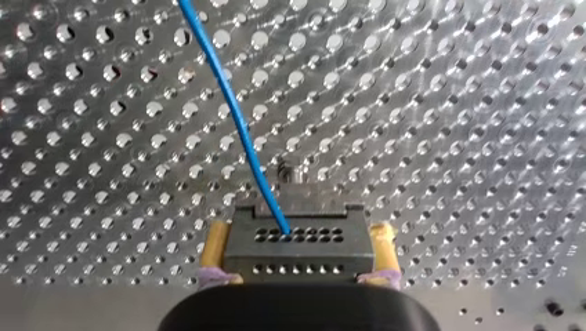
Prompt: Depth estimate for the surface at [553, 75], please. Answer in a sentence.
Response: Its depth is about 23.5 cm.

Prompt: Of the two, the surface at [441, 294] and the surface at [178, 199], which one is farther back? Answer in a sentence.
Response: The surface at [441, 294], it's more distant.

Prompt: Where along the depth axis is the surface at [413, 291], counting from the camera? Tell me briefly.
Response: Close to 31.4 cm.

